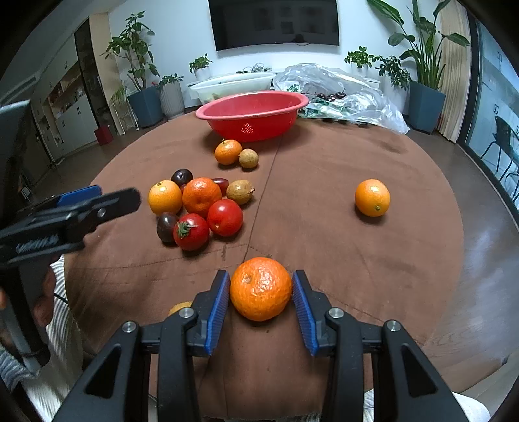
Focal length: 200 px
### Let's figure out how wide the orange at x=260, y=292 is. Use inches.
It measures about 1.5 in.

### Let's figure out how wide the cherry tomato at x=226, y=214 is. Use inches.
It measures about 1.2 in.

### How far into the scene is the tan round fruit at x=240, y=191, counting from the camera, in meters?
0.191 m, roughly.

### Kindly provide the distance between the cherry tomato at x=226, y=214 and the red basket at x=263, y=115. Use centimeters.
15.9 cm or so.

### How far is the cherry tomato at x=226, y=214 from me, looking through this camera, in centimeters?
The camera is 16.2 cm from the cherry tomato at x=226, y=214.

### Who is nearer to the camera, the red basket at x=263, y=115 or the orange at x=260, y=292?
Closer: the orange

